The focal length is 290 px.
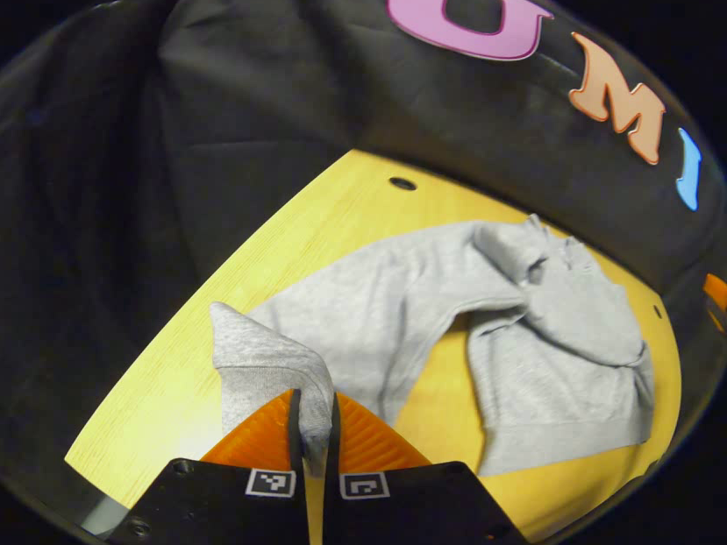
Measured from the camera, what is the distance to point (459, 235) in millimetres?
374

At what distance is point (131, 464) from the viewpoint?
101mm

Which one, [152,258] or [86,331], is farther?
[152,258]

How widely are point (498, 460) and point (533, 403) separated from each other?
7.9cm

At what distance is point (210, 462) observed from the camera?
0.184 ft

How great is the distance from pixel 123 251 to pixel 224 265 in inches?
13.45

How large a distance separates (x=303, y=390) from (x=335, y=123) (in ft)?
1.888

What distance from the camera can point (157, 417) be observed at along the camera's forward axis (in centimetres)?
14.1

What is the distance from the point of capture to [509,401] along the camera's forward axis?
0.702ft

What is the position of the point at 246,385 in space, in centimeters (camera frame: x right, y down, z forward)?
(-7.2, 8.1, 15.3)

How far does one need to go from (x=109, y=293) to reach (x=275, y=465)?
56.1cm

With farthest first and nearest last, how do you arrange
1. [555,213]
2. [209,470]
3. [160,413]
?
[555,213] → [160,413] → [209,470]

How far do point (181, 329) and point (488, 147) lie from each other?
0.610 meters

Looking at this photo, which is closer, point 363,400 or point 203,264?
point 363,400

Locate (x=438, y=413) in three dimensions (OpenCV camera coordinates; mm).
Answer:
(67, 131, 203)

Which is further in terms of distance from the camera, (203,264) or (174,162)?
(203,264)

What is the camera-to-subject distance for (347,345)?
0.234 m

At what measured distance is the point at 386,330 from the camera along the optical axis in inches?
9.80

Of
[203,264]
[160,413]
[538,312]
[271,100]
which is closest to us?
[160,413]

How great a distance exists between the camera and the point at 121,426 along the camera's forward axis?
0.122 meters

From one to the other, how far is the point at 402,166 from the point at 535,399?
1.819 ft

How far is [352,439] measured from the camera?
9.1 centimetres

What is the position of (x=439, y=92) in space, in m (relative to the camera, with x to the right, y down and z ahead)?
(0.164, -0.391, 0.423)
